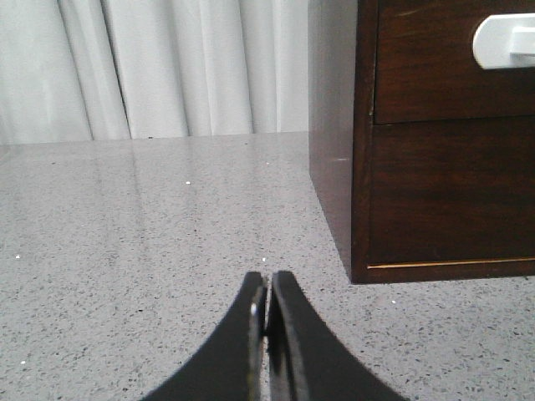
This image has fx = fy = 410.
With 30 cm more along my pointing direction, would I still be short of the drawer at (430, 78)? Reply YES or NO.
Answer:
NO
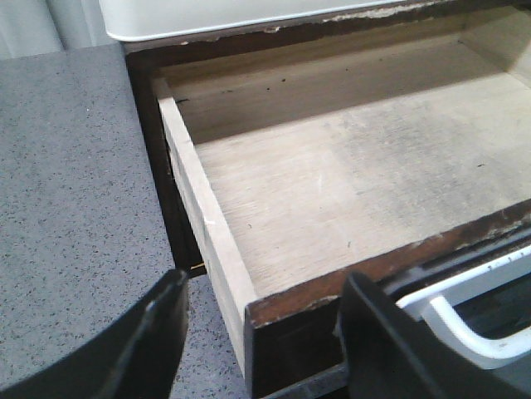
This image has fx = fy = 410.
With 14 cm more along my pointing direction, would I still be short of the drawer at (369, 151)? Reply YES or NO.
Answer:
YES
